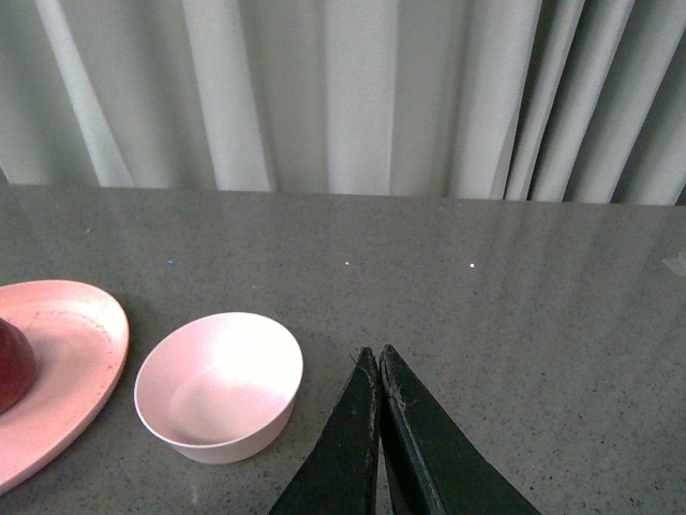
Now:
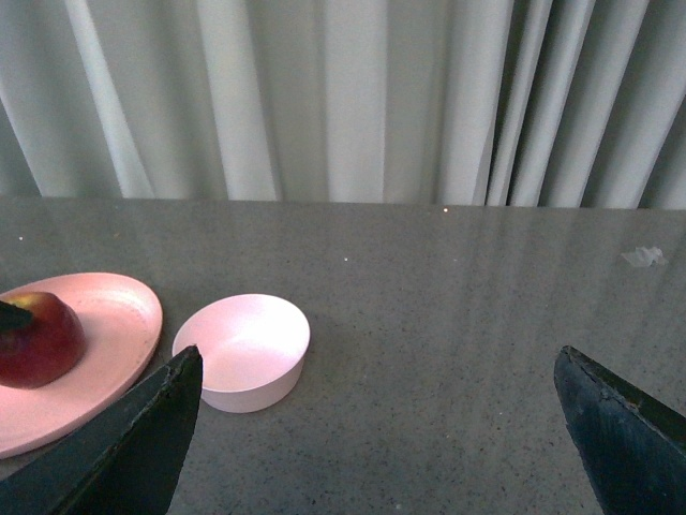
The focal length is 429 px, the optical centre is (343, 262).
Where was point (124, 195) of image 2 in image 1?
[101, 183]
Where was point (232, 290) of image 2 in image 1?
[215, 300]
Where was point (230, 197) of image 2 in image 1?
[219, 187]
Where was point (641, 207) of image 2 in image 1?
[679, 204]
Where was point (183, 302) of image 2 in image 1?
[159, 314]
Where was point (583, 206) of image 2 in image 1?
[614, 202]
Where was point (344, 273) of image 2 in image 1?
[345, 280]
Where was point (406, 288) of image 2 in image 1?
[417, 299]
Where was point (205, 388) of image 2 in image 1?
[174, 441]
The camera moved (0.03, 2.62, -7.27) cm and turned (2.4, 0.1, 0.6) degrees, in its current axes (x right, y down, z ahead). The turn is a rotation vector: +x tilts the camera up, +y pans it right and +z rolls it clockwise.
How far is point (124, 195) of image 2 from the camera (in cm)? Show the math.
Same point in image 1: (101, 183)
Lens distortion: small
Corrected for the turn = (101, 183) rotated by (-2.4, -0.1, -0.6) degrees = (101, 204)
Disparity in x = 101 − 124 = -23 px
Pixels from centre = 101 − 343 = -242 px
Depth = (focal length × move right − pixels from centre × move ahead) / disparity = (429 × 0.03 − (-242) × (-7.27)) / (-23) = (12.87 − 1759.34) / (-23) = -1746.47 / (-23) = 75.9 cm
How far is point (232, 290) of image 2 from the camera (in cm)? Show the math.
Same point in image 1: (215, 300)
Lens distortion: small
Corrected for the turn = (215, 300) rotated by (-2.4, -0.1, -0.6) degrees = (214, 320)
Disparity in y = 320 − 290 = 30 px
Pixels from centre = 320 − 262 = 58 px
Depth = (focal length × move down − pixels from centre × move ahead) / disparity = (429 × 2.62 − 58 × (-7.27)) / 30 = (1123.98 − (-421.66)) / 30 = 1545.64 / 30 = 51.5 cm
